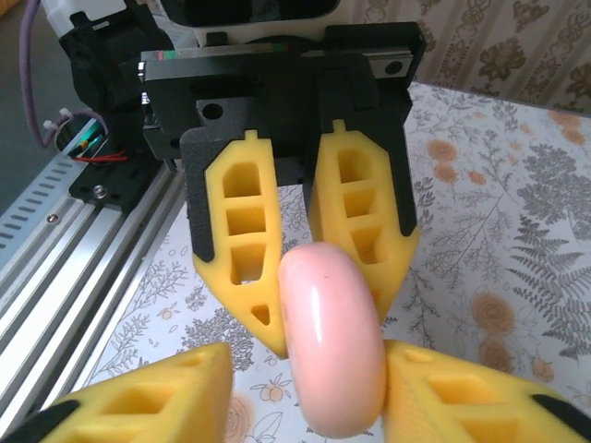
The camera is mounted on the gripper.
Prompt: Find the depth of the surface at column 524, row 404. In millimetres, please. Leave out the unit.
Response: 60

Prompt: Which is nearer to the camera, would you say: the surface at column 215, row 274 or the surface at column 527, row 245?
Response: surface at column 215, row 274

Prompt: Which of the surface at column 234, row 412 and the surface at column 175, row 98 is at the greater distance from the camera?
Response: surface at column 234, row 412

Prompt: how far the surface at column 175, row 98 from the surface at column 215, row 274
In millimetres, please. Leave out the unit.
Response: 57

